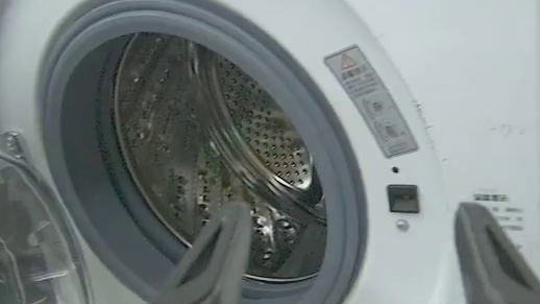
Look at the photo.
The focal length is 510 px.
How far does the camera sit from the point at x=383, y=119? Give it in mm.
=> About 338 mm
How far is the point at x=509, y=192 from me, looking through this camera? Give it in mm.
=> About 292 mm
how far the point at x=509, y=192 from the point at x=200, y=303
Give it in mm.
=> About 259 mm
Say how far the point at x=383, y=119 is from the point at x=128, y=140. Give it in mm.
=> About 359 mm
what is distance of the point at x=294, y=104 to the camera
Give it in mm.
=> About 368 mm
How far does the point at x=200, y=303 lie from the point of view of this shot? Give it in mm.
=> About 85 mm
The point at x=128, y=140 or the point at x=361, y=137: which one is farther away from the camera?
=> The point at x=128, y=140
